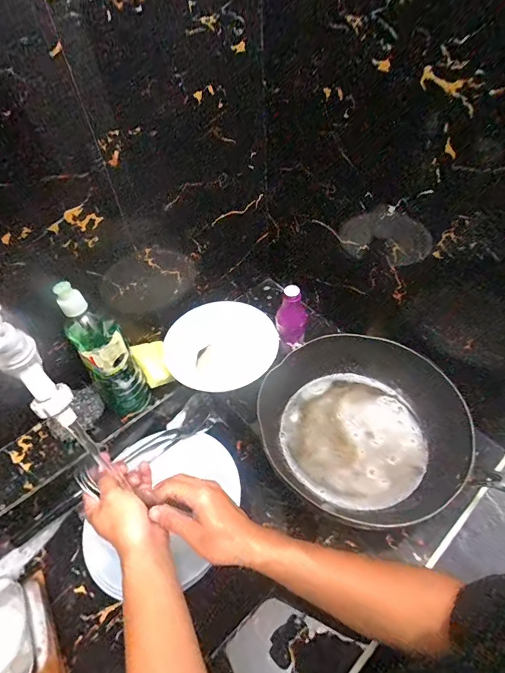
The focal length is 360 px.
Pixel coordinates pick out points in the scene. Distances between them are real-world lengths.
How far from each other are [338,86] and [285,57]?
98mm

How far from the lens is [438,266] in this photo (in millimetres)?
486

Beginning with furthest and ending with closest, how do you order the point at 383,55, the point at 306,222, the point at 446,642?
the point at 306,222 > the point at 383,55 > the point at 446,642

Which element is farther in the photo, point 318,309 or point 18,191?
point 318,309

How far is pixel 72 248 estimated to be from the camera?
503 millimetres

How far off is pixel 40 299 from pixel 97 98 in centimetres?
26.5

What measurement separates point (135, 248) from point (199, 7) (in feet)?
1.038

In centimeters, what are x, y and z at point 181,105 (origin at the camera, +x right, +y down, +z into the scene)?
(-9.8, -32.0, 50.2)

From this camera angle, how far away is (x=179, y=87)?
48.5 cm

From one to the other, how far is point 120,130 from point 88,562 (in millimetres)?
625

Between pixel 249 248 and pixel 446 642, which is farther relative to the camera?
pixel 249 248

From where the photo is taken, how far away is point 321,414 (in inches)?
23.68

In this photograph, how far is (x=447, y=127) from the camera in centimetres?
38.0

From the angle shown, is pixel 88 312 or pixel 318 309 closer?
pixel 88 312

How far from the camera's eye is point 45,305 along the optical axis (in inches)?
20.03

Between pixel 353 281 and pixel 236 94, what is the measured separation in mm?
349

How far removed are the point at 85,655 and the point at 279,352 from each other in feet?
1.754

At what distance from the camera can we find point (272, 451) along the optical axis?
56.0cm

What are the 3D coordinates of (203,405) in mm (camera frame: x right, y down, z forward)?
(-92, 130, 682)

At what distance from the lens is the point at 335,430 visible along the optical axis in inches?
22.90

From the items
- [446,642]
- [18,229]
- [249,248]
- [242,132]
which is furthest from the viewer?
[249,248]

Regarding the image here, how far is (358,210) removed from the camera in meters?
0.546

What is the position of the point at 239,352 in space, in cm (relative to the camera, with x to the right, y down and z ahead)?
(-2.5, 3.2, 69.8)
